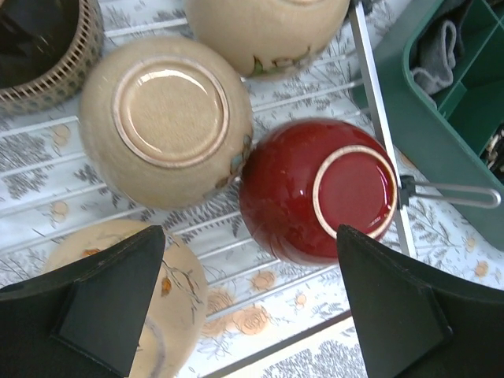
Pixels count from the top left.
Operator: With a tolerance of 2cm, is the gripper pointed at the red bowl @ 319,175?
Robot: No.
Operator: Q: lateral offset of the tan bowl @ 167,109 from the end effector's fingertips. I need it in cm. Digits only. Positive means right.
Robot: -4.3
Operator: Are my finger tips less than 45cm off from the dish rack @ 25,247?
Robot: Yes.
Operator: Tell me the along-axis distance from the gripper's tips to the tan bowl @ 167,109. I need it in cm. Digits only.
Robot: 5.3
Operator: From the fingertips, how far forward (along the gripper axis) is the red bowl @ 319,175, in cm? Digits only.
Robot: 4.3
